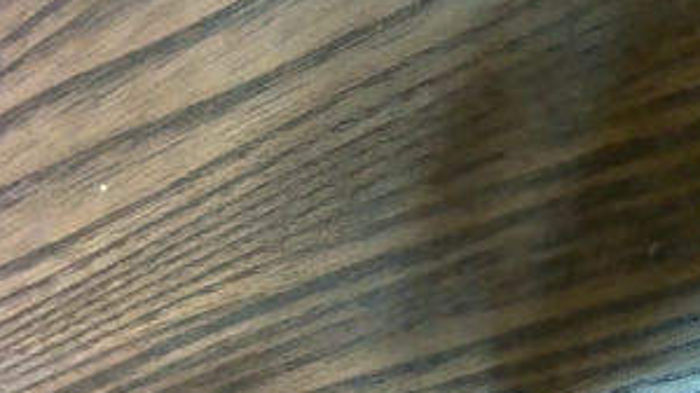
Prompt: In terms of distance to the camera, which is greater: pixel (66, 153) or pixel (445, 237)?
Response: pixel (66, 153)

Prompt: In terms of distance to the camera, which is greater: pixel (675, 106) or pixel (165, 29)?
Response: pixel (165, 29)

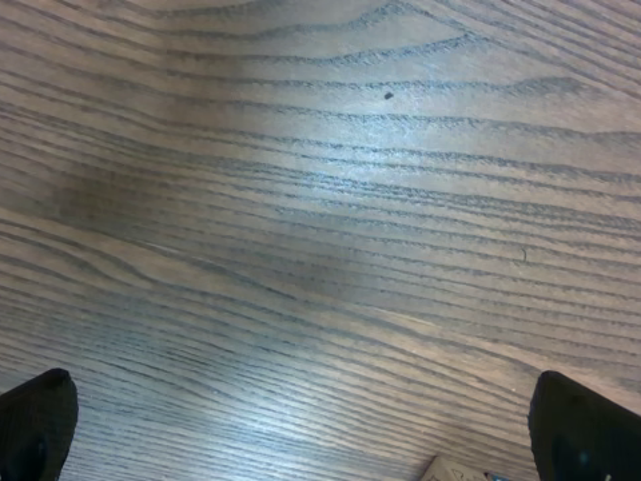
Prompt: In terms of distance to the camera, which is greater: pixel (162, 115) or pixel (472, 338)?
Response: pixel (472, 338)

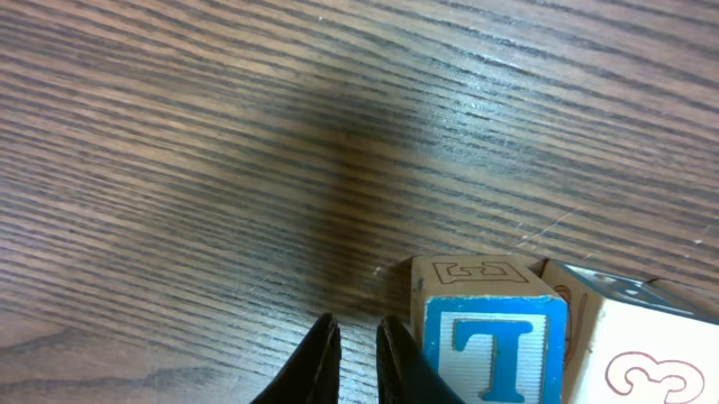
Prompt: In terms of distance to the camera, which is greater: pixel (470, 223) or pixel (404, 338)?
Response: pixel (470, 223)

